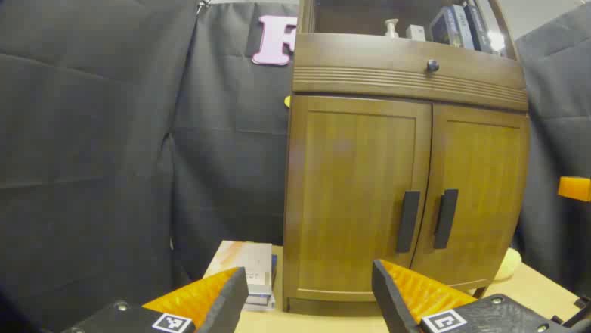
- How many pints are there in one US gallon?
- Eight pints
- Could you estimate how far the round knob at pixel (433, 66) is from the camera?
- approx. 11.5 in
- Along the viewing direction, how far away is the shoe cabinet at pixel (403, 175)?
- approx. 13.0 in
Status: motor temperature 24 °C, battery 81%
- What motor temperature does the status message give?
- The motor temperature is 24 °C.
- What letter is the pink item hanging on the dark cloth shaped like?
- It is shaped like the letter F.
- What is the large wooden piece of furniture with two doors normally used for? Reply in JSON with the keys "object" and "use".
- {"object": "wooden cabinet", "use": "storing things"}
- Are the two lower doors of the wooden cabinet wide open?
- No, both doors are closed.
